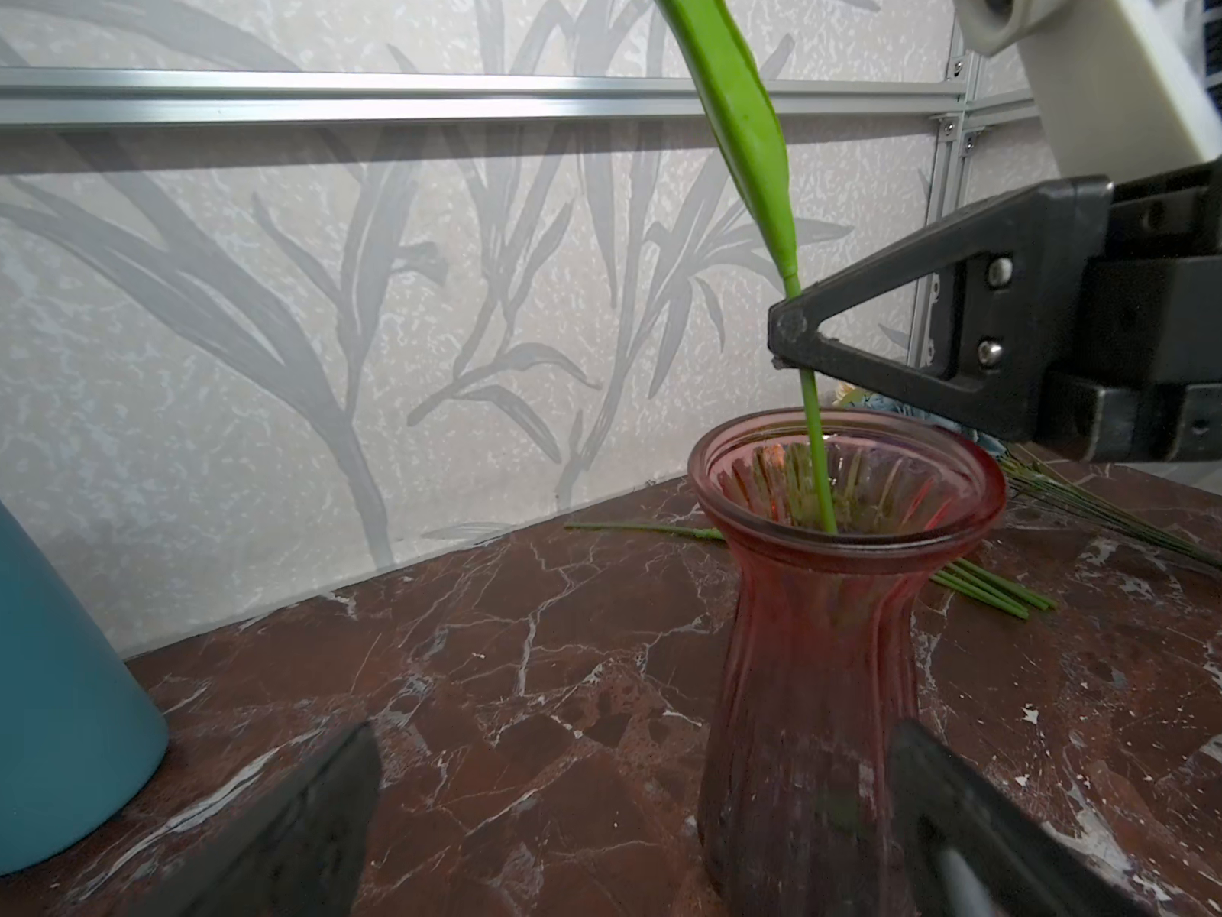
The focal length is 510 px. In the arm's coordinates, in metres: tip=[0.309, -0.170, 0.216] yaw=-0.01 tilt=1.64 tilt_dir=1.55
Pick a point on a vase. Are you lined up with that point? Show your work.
Vase: pixel (800, 851)
Where the gripper would land, going straight down: below the image
Gap right in the image ≈ 0.055 m
Gap up in the image ≈ 0.062 m
Image right, in the arm's axes = (cos(yaw), sin(yaw)) = (cos(-0.01), sin(-0.01)) = (1.000, -0.010)
Image up, in the arm's axes = (-sin(yaw), cos(yaw)) = (0.010, 1.000)
Move = gap right · image right + gap up · image up = 0.055 · (1.000, -0.010) + 0.062 · (0.010, 1.000) = (0.056, 0.061) m
New position = tip + move = (0.309, -0.170) + (0.056, 0.061) = (0.365, -0.109) m
Distance to move = √(0.056² + 0.061²) = 0.083 m
Lined up (within 0.02 m)? 0.083 ≥ 0.02, so no
